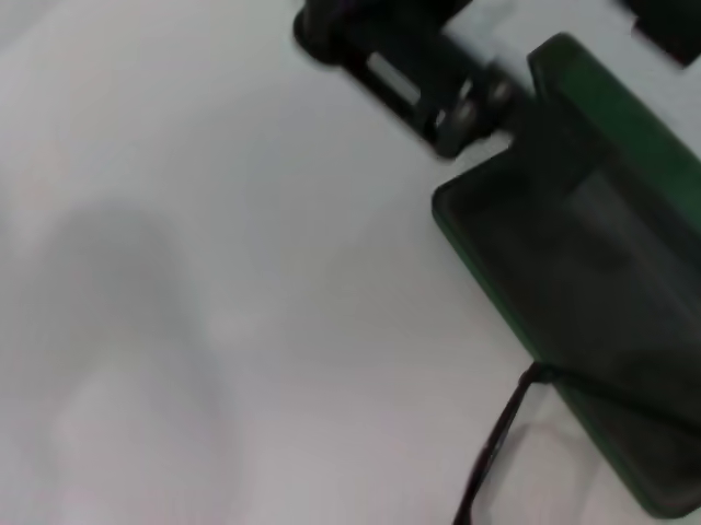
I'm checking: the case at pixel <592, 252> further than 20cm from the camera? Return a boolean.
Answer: true
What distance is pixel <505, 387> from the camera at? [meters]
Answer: I'd estimate 0.281m.
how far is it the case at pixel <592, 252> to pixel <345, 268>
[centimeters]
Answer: My estimate is 11.0cm.
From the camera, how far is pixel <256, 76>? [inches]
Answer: It's roughly 14.3in from the lens.
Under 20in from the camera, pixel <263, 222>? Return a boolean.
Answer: true
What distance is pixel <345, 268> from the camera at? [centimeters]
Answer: It's 31.2cm away.
